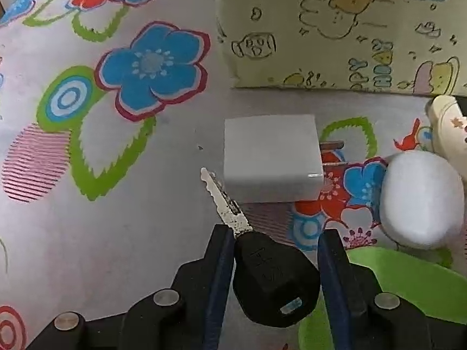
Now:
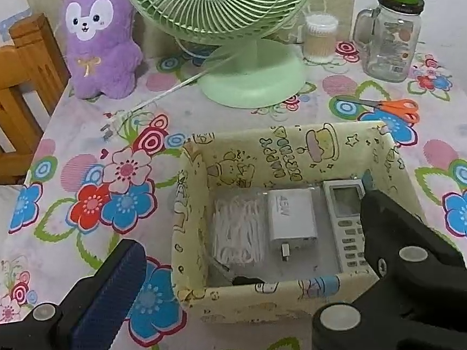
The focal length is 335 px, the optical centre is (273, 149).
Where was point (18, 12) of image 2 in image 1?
out of view
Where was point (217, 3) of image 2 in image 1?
out of view
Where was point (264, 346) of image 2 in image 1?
[321, 124]
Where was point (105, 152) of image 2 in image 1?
out of view
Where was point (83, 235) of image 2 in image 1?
[82, 13]
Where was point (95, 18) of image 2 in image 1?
out of view
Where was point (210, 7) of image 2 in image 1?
out of view
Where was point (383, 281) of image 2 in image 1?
on the gripper
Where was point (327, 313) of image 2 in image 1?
on the gripper
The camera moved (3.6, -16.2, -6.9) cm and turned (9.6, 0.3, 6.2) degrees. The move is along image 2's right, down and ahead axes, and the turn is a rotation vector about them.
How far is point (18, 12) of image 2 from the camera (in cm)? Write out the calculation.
In image 1: out of view, so can't triangulate
Depth by eye ~ 44.3 cm
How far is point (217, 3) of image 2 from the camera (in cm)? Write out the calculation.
In image 1: out of view, so can't triangulate
Depth by eye ~ 31.9 cm
